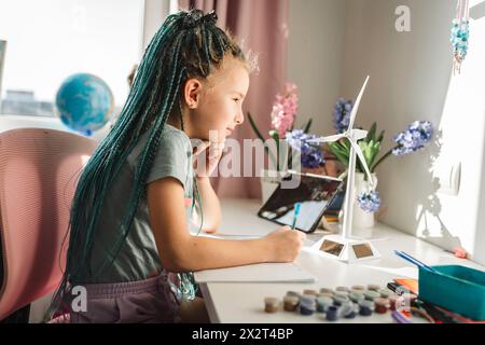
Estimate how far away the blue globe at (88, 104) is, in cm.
167.4
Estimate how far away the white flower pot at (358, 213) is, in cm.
142.6
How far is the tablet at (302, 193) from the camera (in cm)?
136.4
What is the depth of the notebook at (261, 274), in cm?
86.1
